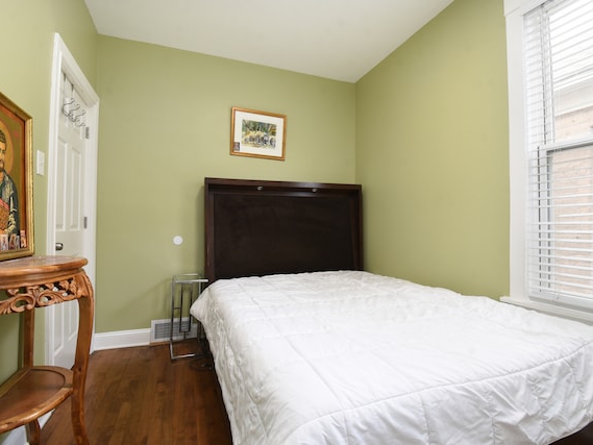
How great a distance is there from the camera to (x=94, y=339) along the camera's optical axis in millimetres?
2459

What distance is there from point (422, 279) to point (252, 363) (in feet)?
6.01

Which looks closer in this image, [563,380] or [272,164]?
[563,380]

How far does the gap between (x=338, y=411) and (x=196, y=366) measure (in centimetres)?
184

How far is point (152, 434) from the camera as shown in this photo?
1.49 m

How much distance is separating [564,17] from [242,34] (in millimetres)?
2196

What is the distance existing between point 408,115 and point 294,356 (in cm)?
233

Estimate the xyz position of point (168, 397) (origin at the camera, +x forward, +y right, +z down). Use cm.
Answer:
(182, -79, 108)

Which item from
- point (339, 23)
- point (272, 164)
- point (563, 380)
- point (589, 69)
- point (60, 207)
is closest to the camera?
point (563, 380)

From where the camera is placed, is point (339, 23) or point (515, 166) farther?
point (339, 23)

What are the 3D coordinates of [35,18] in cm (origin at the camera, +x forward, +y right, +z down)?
(143, -126, -99)

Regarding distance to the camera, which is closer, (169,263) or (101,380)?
(101,380)

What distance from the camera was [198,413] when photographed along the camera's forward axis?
65.7 inches

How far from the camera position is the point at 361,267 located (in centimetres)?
308

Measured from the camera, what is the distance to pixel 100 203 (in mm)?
2519

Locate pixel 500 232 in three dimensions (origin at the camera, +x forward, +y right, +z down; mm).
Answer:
(1831, 1269, 64)

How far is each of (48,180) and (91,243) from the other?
0.94 meters

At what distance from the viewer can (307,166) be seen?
3.19 metres

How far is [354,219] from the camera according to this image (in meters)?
3.14

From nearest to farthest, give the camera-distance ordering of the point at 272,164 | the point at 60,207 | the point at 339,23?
the point at 60,207 < the point at 339,23 < the point at 272,164

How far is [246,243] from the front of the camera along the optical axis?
2.76m

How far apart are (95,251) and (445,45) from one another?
10.6 ft

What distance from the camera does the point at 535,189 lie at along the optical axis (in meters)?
1.67
